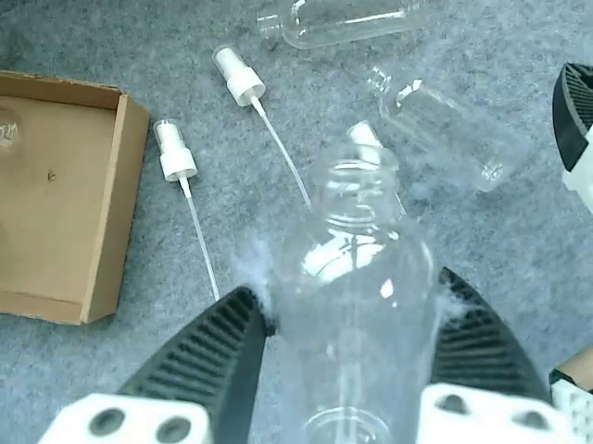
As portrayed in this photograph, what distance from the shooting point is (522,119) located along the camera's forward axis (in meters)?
0.294

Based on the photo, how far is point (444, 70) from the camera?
0.299 m

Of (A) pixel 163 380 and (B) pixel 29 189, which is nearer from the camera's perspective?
(A) pixel 163 380

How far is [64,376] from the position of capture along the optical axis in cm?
30.7

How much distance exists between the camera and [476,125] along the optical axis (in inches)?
11.66

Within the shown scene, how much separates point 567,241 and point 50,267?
369mm

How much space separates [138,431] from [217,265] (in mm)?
233

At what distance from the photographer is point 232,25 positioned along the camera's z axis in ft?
1.021

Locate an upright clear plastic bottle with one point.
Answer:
(358, 230)

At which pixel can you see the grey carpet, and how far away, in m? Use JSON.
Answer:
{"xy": [528, 240], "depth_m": 0.291}

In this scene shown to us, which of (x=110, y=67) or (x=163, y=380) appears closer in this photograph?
(x=163, y=380)

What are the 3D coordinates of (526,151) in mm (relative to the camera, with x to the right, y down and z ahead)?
(161, -49, 293)

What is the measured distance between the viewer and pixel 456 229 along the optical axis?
11.57 inches

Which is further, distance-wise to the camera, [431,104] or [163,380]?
[431,104]

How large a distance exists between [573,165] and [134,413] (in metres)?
0.228

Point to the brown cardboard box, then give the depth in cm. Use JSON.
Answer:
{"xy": [109, 213], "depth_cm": 27.0}

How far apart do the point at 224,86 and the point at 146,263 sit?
0.142 meters

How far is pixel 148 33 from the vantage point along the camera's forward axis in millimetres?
315

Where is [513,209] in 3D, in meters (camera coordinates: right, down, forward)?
(0.151, -0.008, 0.292)

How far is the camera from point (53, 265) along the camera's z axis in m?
0.309
